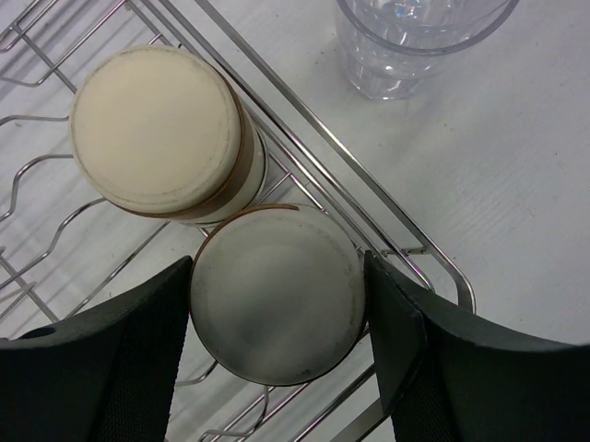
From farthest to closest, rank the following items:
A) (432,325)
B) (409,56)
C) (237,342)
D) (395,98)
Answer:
(395,98) → (409,56) → (237,342) → (432,325)

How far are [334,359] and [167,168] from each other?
0.302 ft

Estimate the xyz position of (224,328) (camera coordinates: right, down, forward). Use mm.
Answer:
(-26, 36, 124)

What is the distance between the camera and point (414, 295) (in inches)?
3.99

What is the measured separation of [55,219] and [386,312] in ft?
0.793

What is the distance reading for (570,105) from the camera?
23.1 cm

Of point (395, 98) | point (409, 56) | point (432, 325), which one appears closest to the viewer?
point (432, 325)

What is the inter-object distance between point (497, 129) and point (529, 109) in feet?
0.082

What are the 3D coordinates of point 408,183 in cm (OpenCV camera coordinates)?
(7.0, -2.6, 23.3)

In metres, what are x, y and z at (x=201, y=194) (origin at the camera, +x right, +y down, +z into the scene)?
(-0.037, -0.011, 0.135)

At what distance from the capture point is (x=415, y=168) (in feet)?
0.766

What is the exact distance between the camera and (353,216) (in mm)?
231

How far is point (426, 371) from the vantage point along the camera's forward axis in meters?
0.085

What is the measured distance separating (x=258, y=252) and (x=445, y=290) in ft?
0.523

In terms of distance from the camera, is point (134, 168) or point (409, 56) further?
point (409, 56)

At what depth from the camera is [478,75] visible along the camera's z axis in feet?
0.768

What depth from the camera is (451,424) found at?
0.242ft

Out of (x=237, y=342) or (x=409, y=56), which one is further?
(x=409, y=56)

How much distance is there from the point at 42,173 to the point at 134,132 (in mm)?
164

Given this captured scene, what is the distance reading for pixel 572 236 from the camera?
0.232 meters

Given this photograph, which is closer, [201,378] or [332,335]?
[332,335]

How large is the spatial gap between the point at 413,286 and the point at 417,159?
0.476ft

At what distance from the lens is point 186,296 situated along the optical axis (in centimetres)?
12.9
